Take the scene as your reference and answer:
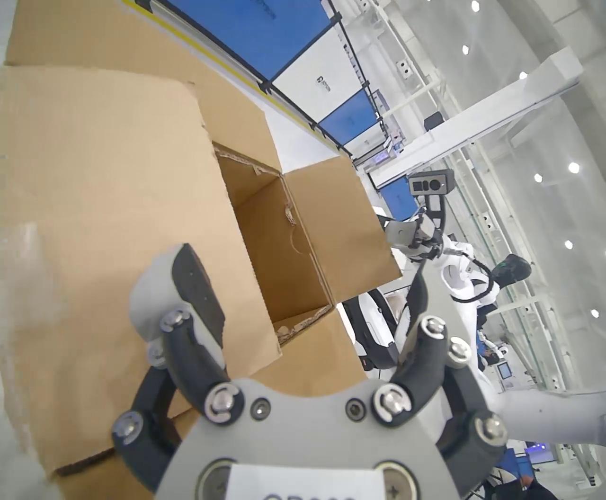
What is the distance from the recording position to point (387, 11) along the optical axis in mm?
4988

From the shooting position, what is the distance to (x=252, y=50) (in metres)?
2.231

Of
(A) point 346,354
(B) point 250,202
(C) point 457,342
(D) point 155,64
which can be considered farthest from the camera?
(B) point 250,202

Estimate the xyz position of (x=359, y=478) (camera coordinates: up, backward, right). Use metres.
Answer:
(-0.050, -0.046, 0.011)

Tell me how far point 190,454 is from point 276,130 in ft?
9.717

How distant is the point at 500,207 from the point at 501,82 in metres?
2.944

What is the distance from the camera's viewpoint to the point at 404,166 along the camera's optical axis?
5613 mm

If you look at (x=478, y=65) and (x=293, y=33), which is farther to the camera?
(x=478, y=65)

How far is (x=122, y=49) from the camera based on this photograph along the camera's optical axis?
184 millimetres

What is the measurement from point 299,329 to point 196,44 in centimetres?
268.2

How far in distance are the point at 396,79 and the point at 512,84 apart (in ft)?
8.111

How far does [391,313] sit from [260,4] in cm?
302.5

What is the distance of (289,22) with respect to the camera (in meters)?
2.080

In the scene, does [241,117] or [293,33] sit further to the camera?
[293,33]

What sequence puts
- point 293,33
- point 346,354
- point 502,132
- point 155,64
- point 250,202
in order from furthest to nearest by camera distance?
point 502,132 → point 293,33 → point 250,202 → point 346,354 → point 155,64

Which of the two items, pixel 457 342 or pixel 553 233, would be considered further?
pixel 553 233

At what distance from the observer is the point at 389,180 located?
590.2cm

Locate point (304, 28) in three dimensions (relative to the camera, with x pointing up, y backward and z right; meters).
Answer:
(2.261, -2.188, -0.056)

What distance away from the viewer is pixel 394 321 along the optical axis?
2100mm

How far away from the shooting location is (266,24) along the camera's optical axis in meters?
2.028

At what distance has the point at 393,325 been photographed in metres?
2.089

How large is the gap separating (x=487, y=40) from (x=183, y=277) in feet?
23.835

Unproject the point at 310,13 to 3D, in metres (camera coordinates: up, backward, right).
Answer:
(2.296, -2.058, 0.006)
